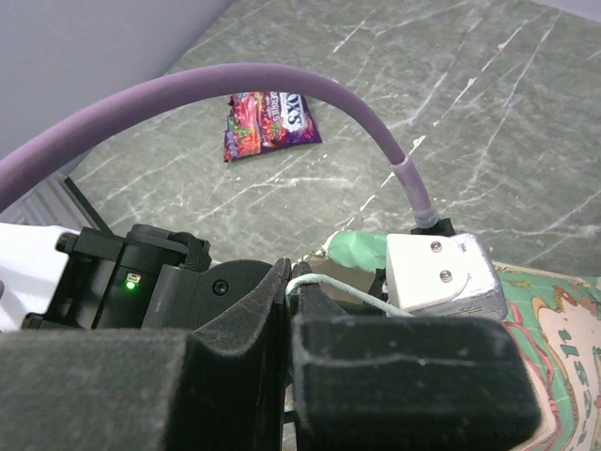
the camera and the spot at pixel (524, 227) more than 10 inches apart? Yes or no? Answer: yes
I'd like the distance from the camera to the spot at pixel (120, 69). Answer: Close to 27.4 inches.
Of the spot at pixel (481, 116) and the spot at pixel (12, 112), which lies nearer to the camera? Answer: That would be the spot at pixel (481, 116).
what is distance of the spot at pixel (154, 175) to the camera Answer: 25.5 inches, roughly.
